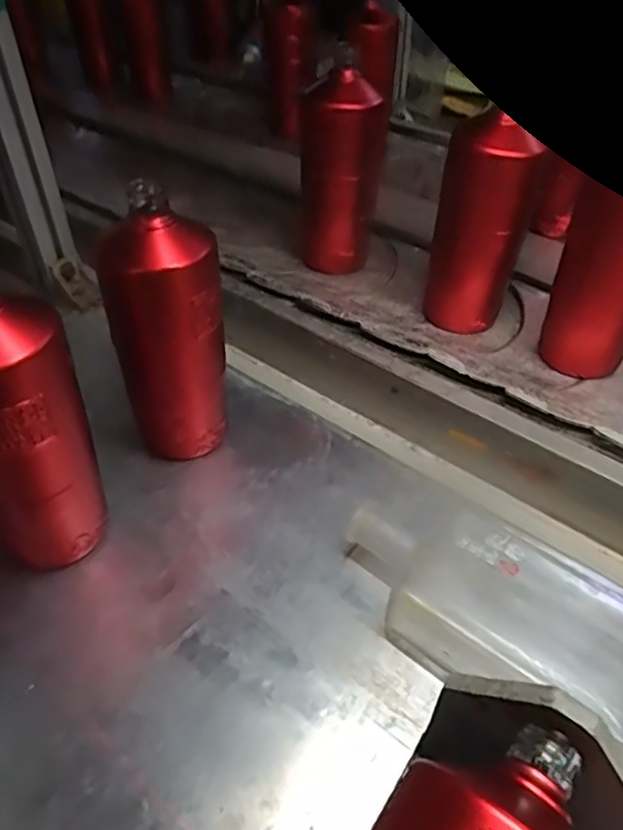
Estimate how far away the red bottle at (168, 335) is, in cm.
46.6
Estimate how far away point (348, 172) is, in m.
0.605
